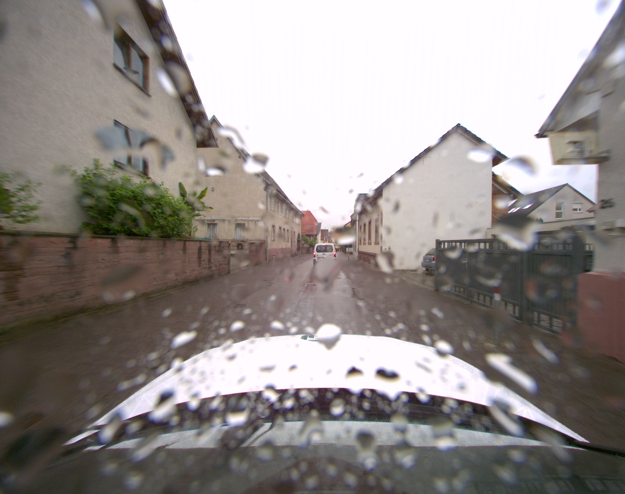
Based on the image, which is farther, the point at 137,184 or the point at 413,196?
the point at 413,196

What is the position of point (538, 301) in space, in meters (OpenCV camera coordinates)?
(3.92, 0.98, 4.13)

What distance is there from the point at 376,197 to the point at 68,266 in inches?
634

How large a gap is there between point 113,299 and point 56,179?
2934 mm

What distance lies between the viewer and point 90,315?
4565 mm

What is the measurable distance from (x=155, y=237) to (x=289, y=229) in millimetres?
25052

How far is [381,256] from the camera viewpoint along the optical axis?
15140 millimetres

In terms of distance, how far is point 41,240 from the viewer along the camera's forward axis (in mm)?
3838

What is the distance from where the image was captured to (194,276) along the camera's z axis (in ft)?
27.8

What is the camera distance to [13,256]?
3522 millimetres

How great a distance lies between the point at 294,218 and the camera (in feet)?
118

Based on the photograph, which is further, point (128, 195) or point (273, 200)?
point (273, 200)

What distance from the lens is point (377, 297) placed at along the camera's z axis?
6.96 meters

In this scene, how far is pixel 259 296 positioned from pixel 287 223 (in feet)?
78.3

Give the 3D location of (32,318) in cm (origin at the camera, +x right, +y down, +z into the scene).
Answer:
(-452, 114, 372)

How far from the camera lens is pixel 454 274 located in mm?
6887

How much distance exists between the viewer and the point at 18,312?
3.58 m

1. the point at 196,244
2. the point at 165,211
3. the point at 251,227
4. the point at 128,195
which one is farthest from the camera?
the point at 251,227

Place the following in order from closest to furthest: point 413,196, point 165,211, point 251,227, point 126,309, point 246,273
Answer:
point 126,309
point 165,211
point 246,273
point 413,196
point 251,227

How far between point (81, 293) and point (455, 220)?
55.8 feet

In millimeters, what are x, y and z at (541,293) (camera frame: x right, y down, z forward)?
(3951, 826, 4119)

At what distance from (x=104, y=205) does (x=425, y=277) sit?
39.5 ft

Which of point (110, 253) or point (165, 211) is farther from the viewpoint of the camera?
point (165, 211)
